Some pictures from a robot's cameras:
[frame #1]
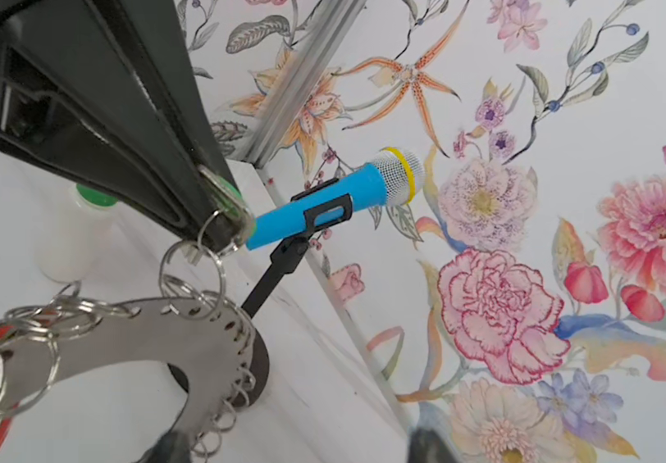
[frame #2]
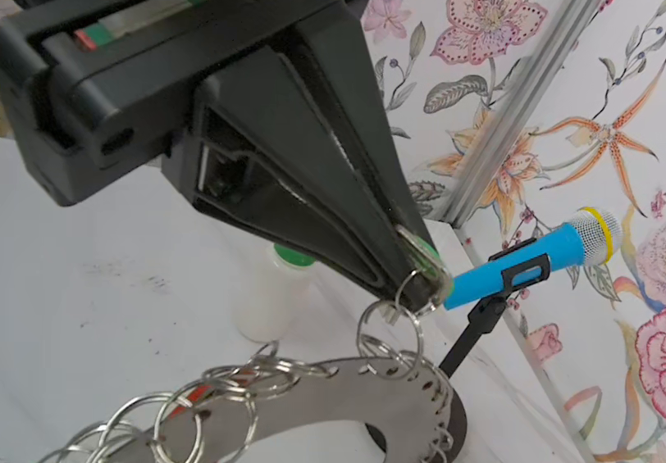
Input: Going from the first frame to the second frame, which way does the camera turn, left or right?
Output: left
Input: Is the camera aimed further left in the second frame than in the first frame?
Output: yes
